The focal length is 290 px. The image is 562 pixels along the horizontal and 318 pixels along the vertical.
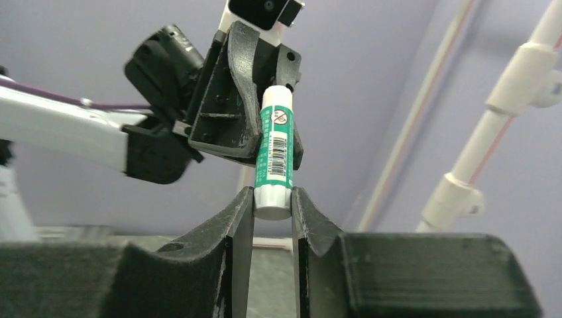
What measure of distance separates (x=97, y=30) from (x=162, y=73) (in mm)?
419

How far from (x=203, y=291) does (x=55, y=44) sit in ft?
2.361

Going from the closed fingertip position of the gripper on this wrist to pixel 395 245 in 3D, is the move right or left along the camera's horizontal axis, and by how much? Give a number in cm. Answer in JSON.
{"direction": "right", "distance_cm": 1.9}

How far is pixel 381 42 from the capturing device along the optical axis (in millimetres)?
720

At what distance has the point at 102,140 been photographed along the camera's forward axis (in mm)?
300

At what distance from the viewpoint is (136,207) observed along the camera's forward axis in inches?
29.42

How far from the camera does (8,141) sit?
0.361m

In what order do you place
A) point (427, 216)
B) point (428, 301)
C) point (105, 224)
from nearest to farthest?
point (428, 301) → point (427, 216) → point (105, 224)

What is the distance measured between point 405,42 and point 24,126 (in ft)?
2.552

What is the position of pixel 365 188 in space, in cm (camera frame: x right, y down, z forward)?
(25.8, 10.0, 93.5)

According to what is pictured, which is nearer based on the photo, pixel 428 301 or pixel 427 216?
pixel 428 301

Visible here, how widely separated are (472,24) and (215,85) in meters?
0.659

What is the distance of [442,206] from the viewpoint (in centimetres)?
33.9

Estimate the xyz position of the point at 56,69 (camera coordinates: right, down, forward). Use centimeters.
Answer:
(-47.0, -18.0, 58.2)

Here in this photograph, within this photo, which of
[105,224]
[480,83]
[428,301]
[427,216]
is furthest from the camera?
[105,224]

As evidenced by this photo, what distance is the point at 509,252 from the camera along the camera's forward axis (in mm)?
33

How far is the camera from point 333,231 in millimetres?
87

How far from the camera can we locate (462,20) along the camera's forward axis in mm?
615

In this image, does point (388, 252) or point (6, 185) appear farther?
point (6, 185)

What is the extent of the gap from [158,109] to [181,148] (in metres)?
0.047

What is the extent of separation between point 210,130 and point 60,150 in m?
0.212

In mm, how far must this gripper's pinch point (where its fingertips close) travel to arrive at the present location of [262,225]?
760

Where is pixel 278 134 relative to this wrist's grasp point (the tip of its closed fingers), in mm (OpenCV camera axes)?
(1, -31, 2)

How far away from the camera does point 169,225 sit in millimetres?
799

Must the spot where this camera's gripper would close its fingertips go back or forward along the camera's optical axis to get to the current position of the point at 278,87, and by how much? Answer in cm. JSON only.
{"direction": "forward", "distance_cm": 1.9}

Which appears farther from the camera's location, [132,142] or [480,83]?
[480,83]

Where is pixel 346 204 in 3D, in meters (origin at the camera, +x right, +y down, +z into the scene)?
(0.202, 0.156, 0.958)
